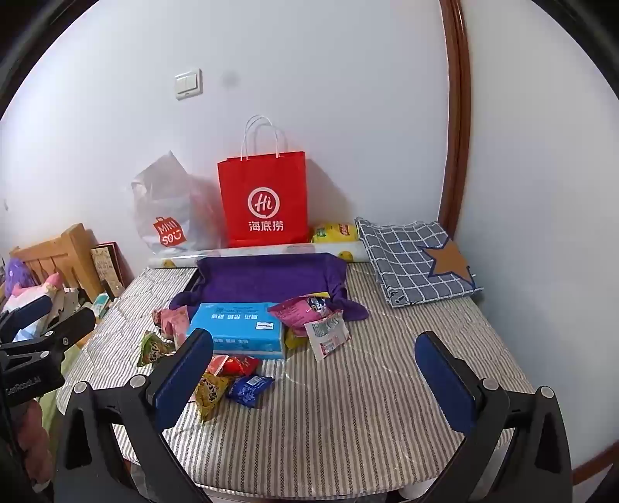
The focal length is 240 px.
<question>what depth is the surface at (226, 91) at
A: 0.296 metres
B: 0.173 metres
C: 0.101 metres
D: 0.505 metres</question>
<answer>D</answer>
<question>how far away is the surface at (235, 433) from the camera in this shot
A: 1.044 metres
B: 0.503 metres
C: 0.242 metres</question>
<answer>C</answer>
<question>At what distance from the camera does the surface at (415, 154) appear?
A: 1.322 metres
B: 0.629 metres</question>
<answer>B</answer>
